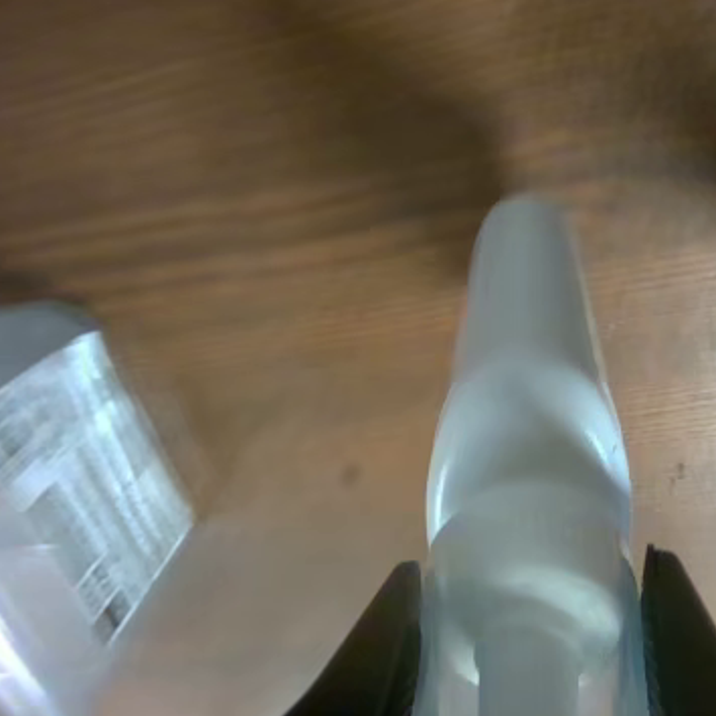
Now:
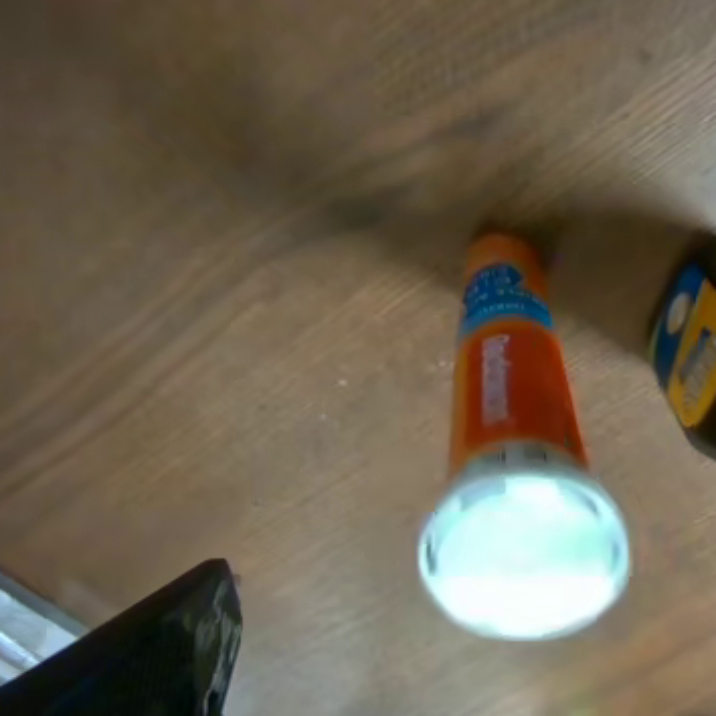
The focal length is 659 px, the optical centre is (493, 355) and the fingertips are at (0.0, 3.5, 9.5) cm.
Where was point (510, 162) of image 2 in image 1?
out of view
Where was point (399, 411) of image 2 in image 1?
[648, 380]
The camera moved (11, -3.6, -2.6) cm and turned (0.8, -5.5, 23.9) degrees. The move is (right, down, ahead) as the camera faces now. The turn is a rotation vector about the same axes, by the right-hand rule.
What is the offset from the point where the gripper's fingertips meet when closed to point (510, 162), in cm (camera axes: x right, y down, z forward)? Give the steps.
In image 1: out of view, so can't triangulate
Depth: about 20.9 cm
Right of the camera = (x - centre x) * depth / focal length = (510 - 493) * 20.9 / 659 = 0.5 cm
Down from the camera = (y - centre y) * depth / focal length = (162 - 355) * 20.9 / 659 = -6.1 cm
Offset = (right, down, depth) - fingertips = (0.5, -6.1, 20.9) - (0.0, 3.5, 9.5) = (0.5, -9.6, 11.4) cm
Between the fingers? no
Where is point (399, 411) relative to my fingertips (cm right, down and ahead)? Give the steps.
In image 1: (648, 380)
Lens distortion: small
Corrected for the turn = (648, 380) rotated by (-0.8, 5.5, -23.9) degrees = (713, 310)
Shift in x = 713 - 399 = 314 px
Pixels from centre = 713 - 493 = 220 px
Depth = (focal length * move right - pixels from centre * move ahead) / shift = (659 * 11 - 220 * (-2.6)) / 314 = (7249 - (-572)) / 314 = 7821 / 314 = 24.9 cm
Right of the camera = (x - centre x) * depth / focal length = (399 - 493) * 24.9 / 659 = -3.6 cm
Down from the camera = (y - centre y) * depth / focal length = (411 - 355) * 24.9 / 659 = 2.1 cm
Offset = (right, down, depth) - fingertips = (-3.6, 2.1, 24.9) - (0.0, 3.5, 9.5) = (-3.6, -1.4, 15.4) cm
Between the fingers? no
